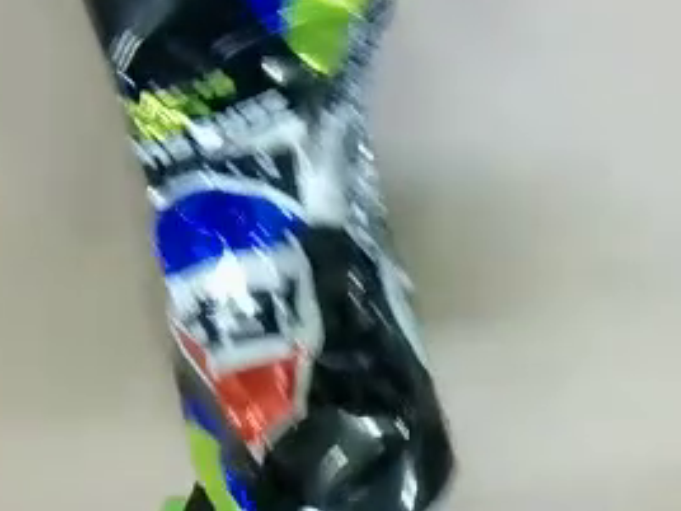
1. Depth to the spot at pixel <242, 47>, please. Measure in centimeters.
about 12.4cm
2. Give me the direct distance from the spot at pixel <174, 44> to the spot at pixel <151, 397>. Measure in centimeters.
about 9.6cm
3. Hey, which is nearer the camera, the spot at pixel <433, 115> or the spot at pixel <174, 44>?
the spot at pixel <174, 44>
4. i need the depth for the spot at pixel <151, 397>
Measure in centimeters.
about 19.5cm
